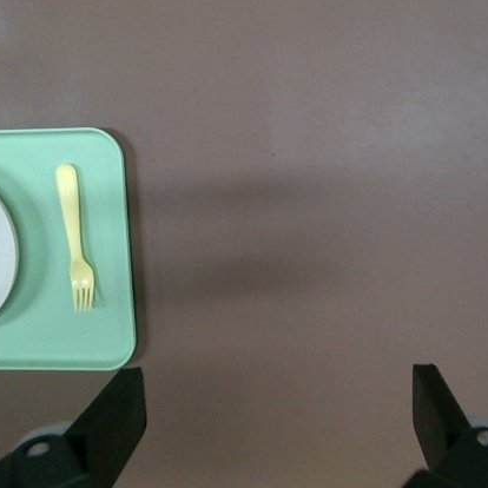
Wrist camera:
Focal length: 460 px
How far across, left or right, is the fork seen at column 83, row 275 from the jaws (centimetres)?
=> 23.4 to the left
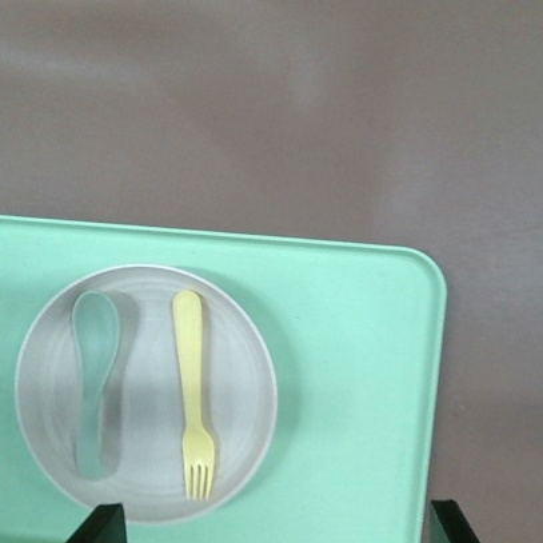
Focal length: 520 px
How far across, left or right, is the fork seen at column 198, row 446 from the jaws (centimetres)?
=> 7.7 to the left
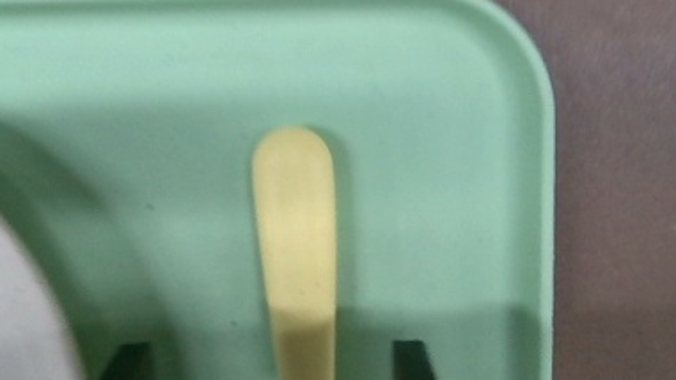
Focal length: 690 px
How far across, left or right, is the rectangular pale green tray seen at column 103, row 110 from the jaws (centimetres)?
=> 5.0 to the left
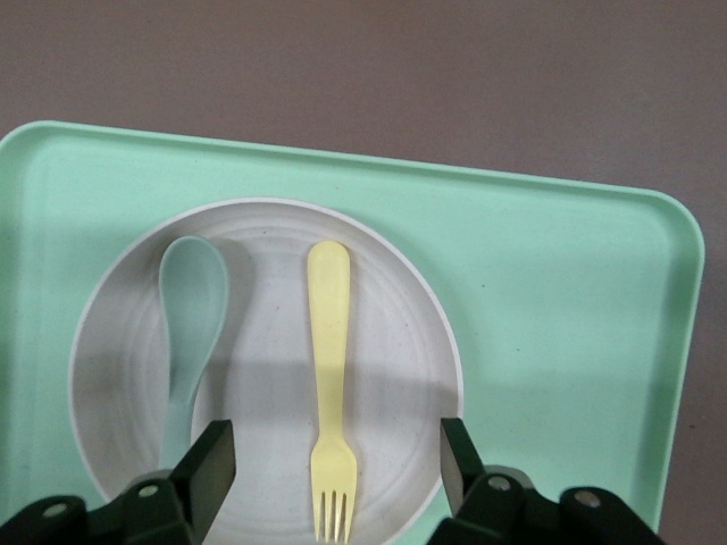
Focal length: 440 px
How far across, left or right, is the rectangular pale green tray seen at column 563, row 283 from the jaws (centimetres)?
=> 11.9 to the right
